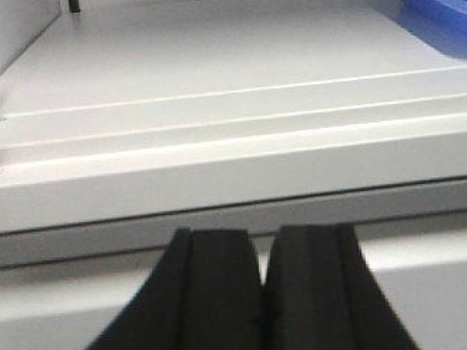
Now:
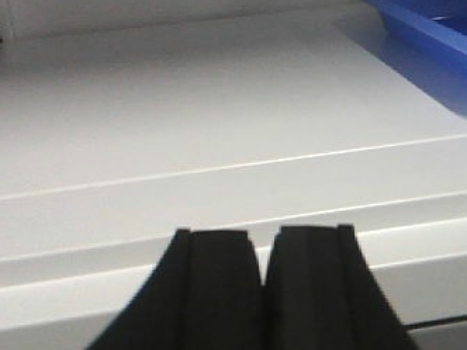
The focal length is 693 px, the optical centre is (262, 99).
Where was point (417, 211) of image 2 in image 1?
[403, 110]
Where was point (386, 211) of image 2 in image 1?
[381, 110]
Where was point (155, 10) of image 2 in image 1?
out of view
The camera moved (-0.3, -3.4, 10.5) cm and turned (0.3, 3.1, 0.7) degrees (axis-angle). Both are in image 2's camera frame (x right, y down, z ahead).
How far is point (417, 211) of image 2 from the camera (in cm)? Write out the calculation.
In image 1: (403, 110)
Lens distortion: small
With the camera's turn undone = (403, 110) rotated by (-0.3, -3.1, -0.7) degrees = (364, 112)
Disparity in y = 112 − 211 = -99 px
Pixels from centre = 112 − 99 = 13 px
Depth = (focal length × move down − pixels from centre × move ahead) ÷ disparity = (693 × (-3.4) − 13 × 10.5) ÷ (-99) = (-2356.2 − 136.5) ÷ (-99) = -2492.7 ÷ (-99) = 25.2 cm
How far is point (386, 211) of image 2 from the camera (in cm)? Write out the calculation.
In image 1: (381, 110)
Lens distortion: small
With the camera's turn undone = (381, 110) rotated by (-0.3, -3.1, -0.7) degrees = (343, 112)
Disparity in y = 112 − 211 = -99 px
Pixels from centre = 112 − 99 = 13 px
Depth = (focal length × move down − pixels from centre × move ahead) ÷ disparity = (693 × (-3.4) − 13 × 10.5) ÷ (-99) = (-2356.2 − 136.5) ÷ (-99) = -2492.7 ÷ (-99) = 25.2 cm
